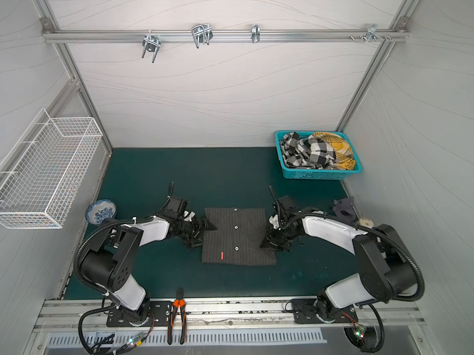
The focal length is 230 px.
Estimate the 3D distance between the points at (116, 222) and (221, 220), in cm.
50.8
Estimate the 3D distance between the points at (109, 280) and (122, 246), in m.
0.064
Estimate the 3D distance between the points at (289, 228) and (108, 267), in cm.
48.9
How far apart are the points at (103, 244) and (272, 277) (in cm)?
60.2
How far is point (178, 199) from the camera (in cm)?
78.9
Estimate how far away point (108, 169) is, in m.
1.157
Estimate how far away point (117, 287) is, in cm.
46.0
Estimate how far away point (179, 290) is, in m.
0.798
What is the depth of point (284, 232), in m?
0.765
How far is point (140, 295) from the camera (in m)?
0.641
